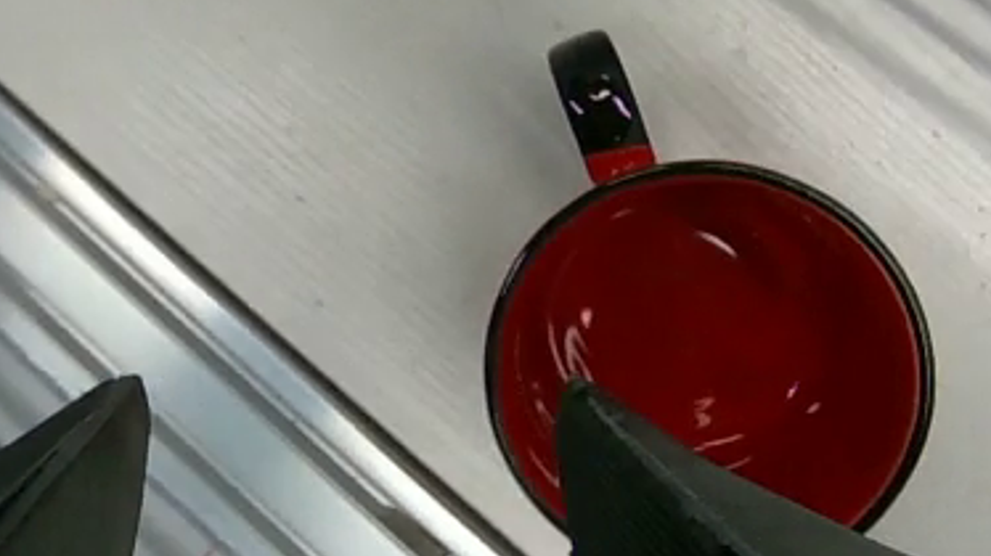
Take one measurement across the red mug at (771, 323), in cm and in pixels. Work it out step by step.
Physical size ≈ 8.3 cm
Edges: (512, 265), (931, 359)
Size in pixels = sqrt((931 - 512)^2 + (359 - 265)^2) = 429 px
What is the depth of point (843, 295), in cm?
23.6
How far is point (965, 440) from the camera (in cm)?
27.7
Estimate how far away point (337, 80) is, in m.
0.31
